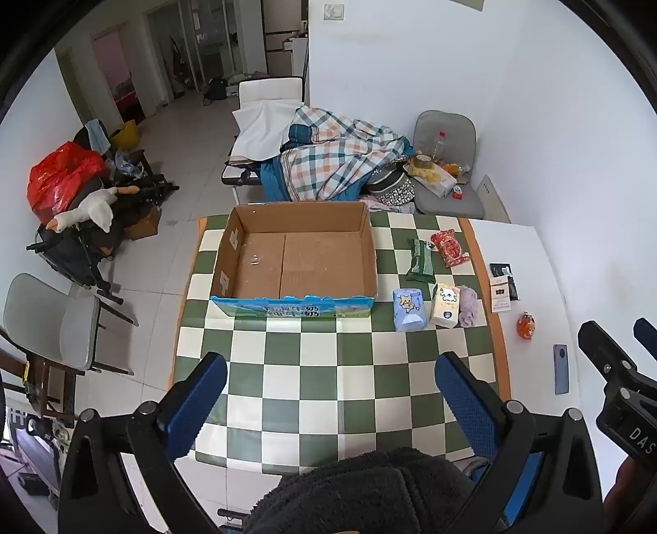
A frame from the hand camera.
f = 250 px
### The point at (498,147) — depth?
approx. 954 mm

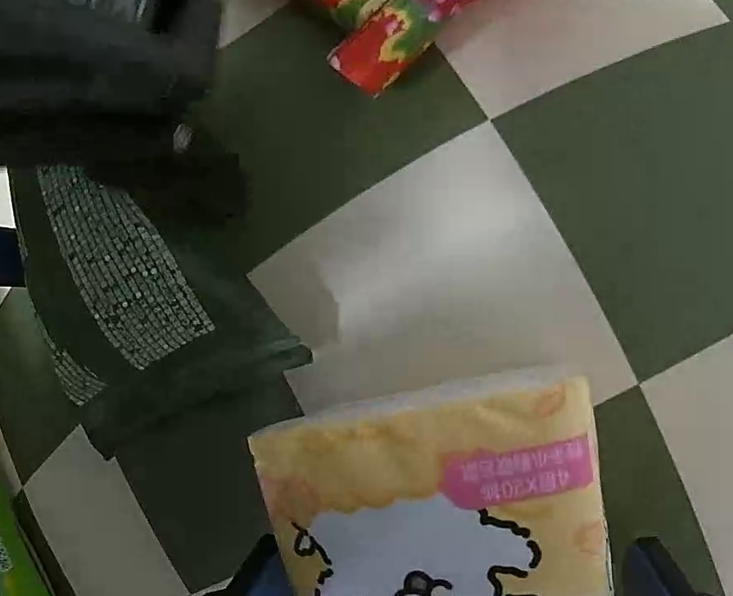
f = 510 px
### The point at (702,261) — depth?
approx. 107 mm

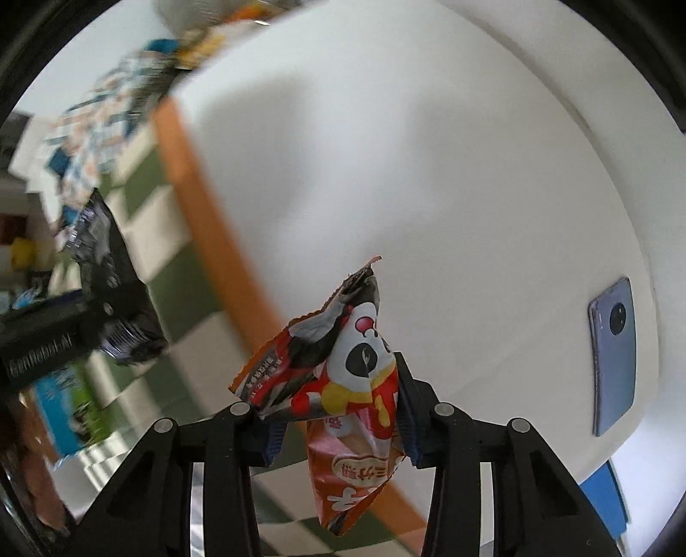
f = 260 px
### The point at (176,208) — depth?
approx. 178 mm

